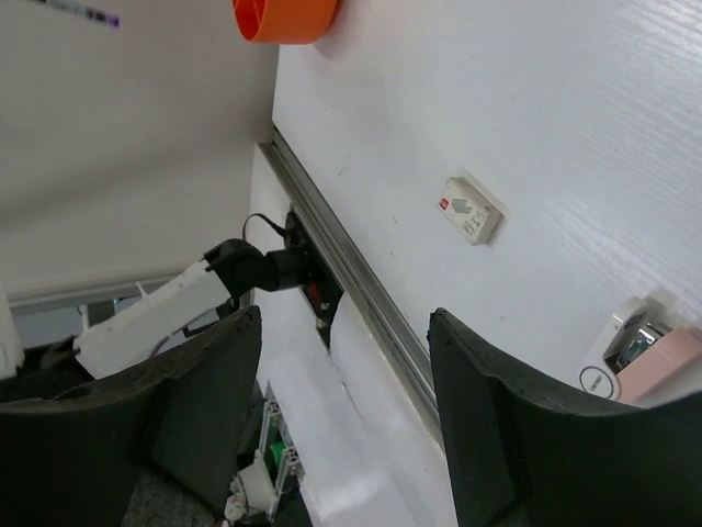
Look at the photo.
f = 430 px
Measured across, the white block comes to 1.3 inches.
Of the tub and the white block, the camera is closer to the white block.
